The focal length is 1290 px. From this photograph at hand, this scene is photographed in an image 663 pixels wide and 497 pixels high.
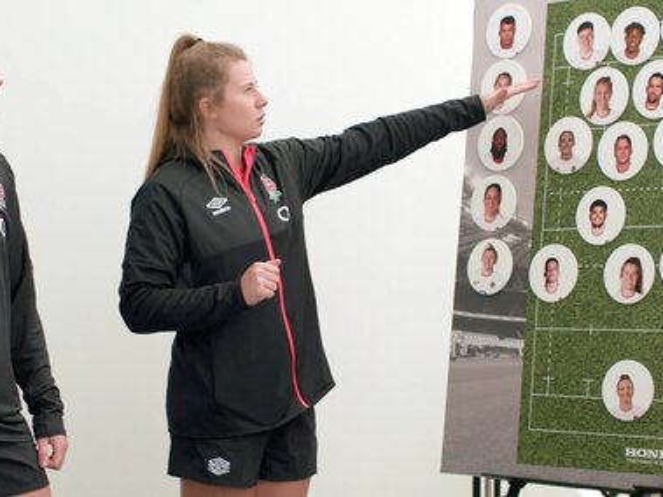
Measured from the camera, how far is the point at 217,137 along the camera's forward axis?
272cm

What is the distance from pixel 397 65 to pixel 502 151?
886mm

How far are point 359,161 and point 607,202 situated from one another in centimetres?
55

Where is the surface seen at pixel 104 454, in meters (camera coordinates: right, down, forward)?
(-0.64, 0.58, 3.67)

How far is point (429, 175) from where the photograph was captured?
374 centimetres

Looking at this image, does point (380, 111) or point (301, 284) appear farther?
point (380, 111)

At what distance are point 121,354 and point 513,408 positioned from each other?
1.32 metres

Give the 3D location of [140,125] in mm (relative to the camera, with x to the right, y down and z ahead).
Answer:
(-546, -353, 3715)

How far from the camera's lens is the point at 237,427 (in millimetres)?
2516

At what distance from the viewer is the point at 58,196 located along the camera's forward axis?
3641 millimetres

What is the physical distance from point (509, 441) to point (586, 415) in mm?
183

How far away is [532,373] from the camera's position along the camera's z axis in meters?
2.81

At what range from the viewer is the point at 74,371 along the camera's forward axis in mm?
3657

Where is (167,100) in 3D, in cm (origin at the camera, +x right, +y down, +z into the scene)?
(-35, -31, 274)

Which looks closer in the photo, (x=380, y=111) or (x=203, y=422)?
(x=203, y=422)

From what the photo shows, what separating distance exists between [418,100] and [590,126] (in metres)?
0.96

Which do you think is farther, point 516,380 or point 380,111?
point 380,111

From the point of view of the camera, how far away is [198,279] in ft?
8.60

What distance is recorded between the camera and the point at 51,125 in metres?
3.64

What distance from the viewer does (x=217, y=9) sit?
12.3 feet

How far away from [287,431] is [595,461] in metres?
0.66
